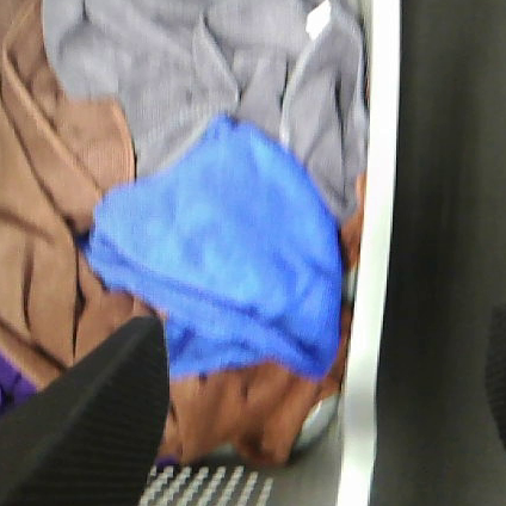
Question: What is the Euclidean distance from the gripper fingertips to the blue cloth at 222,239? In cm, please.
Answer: 22.2 centimetres

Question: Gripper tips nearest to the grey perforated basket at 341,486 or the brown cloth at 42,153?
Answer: the grey perforated basket

